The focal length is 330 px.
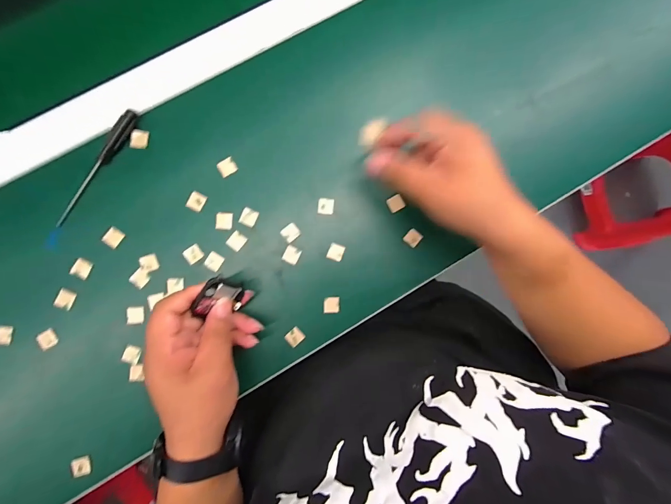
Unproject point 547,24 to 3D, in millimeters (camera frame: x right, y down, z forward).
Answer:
(287, -309, 453)

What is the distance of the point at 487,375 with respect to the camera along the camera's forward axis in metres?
0.275

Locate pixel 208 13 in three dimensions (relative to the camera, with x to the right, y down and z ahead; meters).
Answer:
(-0.175, -0.327, 0.459)

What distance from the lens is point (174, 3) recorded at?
428mm

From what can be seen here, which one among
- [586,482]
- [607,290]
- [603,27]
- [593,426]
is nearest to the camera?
[586,482]

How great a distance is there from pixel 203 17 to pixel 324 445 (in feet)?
1.789

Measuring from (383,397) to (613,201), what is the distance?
1.388 m

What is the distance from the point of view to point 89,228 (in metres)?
0.328

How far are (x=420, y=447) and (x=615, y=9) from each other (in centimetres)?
56.9

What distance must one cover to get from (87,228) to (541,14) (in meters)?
0.612

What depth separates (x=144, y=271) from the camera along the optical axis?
0.335 m

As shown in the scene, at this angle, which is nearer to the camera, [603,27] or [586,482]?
[586,482]

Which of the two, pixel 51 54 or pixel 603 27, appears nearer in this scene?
pixel 51 54

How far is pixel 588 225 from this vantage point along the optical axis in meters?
1.097

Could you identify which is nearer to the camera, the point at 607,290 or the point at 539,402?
the point at 539,402

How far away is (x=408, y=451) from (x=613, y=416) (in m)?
0.141

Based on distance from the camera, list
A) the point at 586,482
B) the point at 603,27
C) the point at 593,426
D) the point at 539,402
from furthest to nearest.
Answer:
the point at 603,27
the point at 539,402
the point at 593,426
the point at 586,482

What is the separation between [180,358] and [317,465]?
0.146 metres

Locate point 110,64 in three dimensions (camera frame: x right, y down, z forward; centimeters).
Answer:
(-27.8, -23.0, 41.2)

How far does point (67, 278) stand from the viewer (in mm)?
328

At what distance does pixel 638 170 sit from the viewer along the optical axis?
115.1cm

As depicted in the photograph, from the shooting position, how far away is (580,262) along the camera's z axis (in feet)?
0.958

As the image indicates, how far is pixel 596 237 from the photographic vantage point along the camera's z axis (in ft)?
3.615
